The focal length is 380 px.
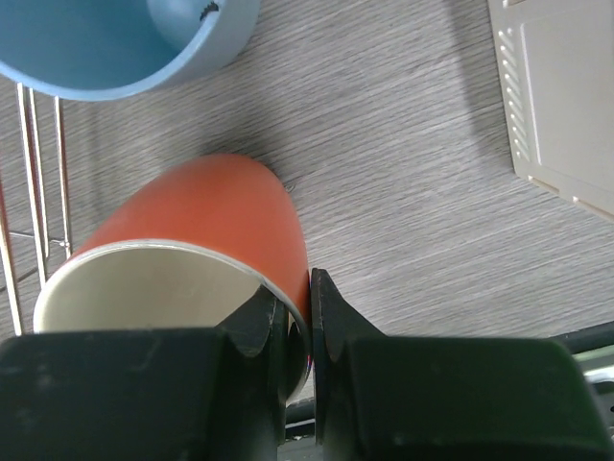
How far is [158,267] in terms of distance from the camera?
16.1cm

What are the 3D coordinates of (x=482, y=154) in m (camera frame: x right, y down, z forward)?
(0.091, -0.040, 0.196)

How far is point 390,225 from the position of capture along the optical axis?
213 mm

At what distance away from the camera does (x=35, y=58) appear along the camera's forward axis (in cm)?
10.0

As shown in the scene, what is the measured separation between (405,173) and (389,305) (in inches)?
3.29

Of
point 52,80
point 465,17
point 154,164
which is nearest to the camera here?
point 52,80

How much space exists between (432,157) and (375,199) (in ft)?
0.120

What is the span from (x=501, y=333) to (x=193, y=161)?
0.695 ft

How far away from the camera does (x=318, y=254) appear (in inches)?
8.72

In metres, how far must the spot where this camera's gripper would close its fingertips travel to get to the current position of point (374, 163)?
0.083

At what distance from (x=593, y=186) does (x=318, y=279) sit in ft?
0.352

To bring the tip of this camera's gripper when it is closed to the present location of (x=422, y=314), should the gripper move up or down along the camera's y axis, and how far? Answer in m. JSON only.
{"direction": "down", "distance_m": 0.035}

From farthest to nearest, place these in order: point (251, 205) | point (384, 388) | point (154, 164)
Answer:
1. point (154, 164)
2. point (251, 205)
3. point (384, 388)

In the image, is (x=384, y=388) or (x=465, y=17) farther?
(x=465, y=17)

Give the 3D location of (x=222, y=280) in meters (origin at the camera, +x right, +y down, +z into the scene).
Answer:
(-0.040, 0.024, 0.176)

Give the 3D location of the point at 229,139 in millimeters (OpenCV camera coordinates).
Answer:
(-41, -47, 198)

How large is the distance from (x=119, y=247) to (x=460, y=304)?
20.1cm

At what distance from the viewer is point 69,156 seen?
0.668 ft

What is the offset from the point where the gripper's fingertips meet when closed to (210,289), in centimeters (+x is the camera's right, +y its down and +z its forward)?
(-4.3, 1.0, 2.5)

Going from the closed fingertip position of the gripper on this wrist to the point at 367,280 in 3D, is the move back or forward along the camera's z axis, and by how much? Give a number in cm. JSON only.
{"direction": "forward", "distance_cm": 7.7}

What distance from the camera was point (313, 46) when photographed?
18.0 centimetres

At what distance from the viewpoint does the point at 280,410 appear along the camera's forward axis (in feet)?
0.310

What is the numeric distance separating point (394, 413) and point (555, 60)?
0.508 feet

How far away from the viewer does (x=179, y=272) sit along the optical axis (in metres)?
0.168

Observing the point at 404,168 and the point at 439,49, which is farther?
the point at 404,168

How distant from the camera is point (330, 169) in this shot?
0.202 m

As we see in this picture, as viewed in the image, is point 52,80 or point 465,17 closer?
point 52,80
